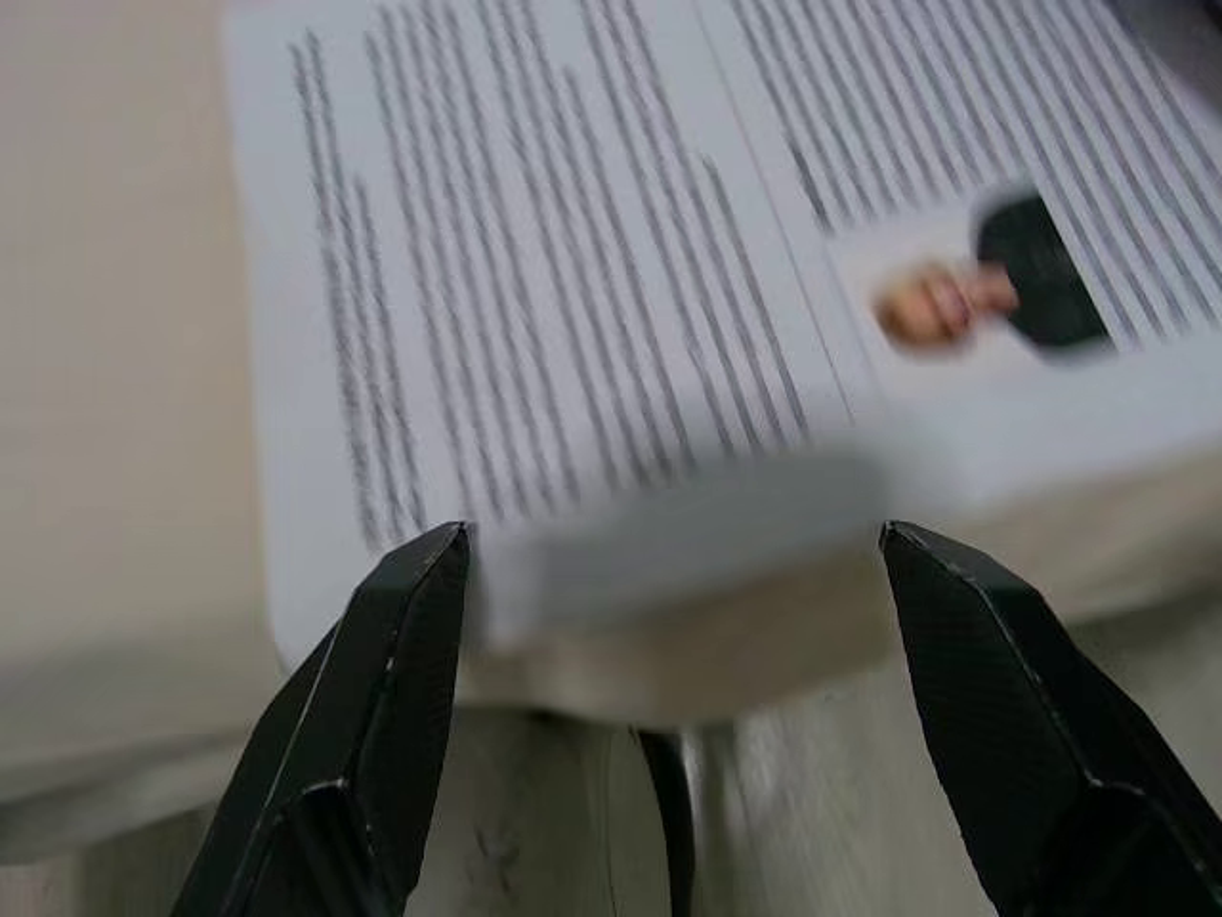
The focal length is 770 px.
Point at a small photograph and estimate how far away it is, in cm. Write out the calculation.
Position in the image: (969, 295)
Endpoints: (858, 331), (1073, 265)
Apparent size = sqrt((1073 - 858)**2 + (331 - 265)**2) = 225 px
True size ~ 3.7 cm
Depth = focal length * true size / apparent size = 770 * 3.7 / 225 = 12.7 cm
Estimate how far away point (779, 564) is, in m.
0.12
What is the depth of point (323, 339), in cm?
12.5
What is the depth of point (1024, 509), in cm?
11.8
